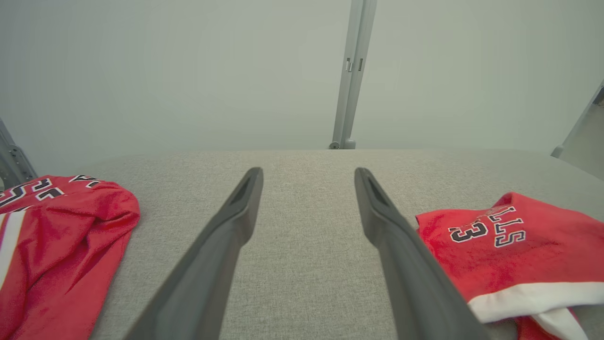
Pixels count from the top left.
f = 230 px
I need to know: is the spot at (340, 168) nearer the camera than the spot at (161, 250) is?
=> nope
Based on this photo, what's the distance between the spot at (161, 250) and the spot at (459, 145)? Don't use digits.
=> nine hundred ninety-two millimetres
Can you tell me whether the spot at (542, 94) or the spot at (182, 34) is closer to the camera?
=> the spot at (182, 34)
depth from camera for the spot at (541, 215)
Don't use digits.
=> two hundred four millimetres
